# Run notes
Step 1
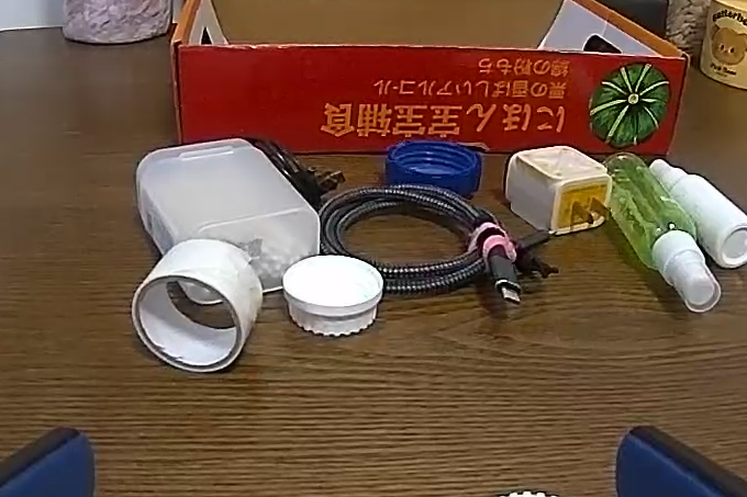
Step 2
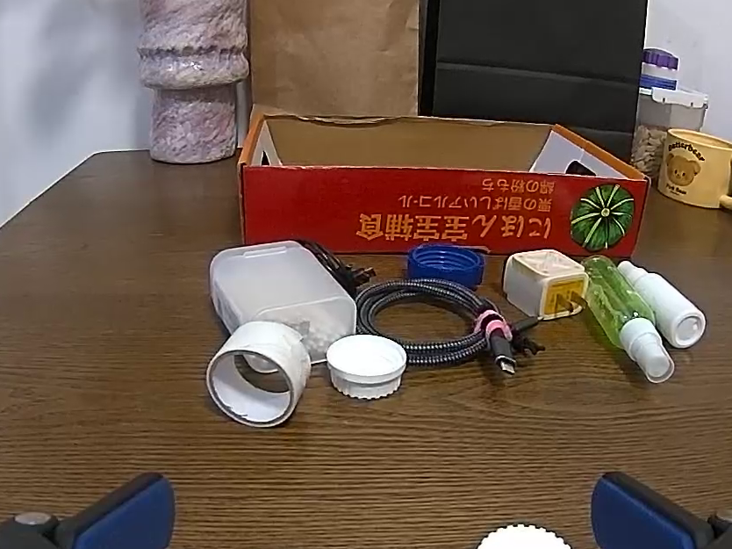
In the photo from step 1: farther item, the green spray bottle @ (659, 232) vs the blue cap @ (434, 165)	The blue cap
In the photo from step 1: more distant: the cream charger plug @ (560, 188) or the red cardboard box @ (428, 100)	The red cardboard box
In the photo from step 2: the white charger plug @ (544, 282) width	2.3 inches
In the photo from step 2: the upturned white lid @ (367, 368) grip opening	1.6 inches
